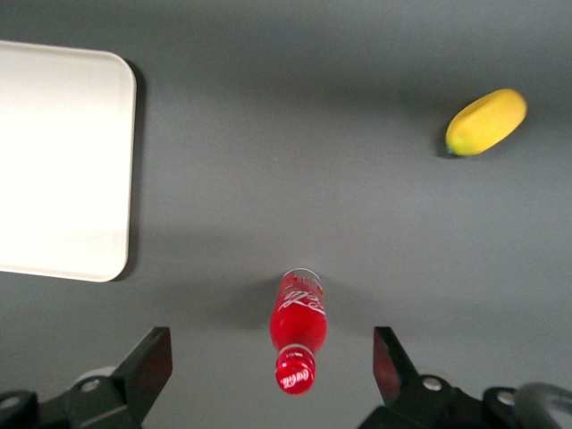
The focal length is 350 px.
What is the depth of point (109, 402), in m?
0.093
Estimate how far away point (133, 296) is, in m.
0.424
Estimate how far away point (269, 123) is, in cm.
39.6
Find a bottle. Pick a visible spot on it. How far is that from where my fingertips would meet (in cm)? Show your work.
Where the fingertips would meet: pixel (268, 333), depth ≈ 15.5 cm
Bottle: pixel (298, 325), depth ≈ 27.7 cm
Forward = object depth - fingertip depth = 27.7 - 15.5 = 12.2 cm
Right of the fingertips ≈ 1.7 cm
Down from the fingertips ≈ 3.6 cm
Distance = √(forward² + right² + down²) = √(12.2² + 1.7² + 3.6²) = 12.8 cm
